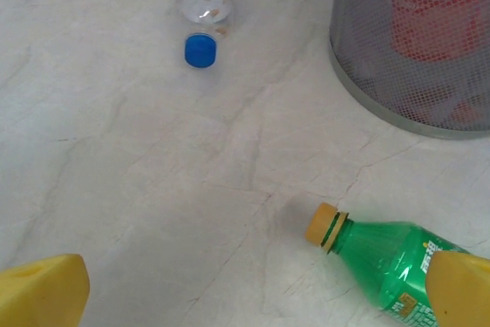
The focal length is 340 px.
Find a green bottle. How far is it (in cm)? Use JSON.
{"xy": [389, 255], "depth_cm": 20.6}
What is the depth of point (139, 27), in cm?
38.2
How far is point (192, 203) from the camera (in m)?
0.284
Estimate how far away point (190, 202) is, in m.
0.285
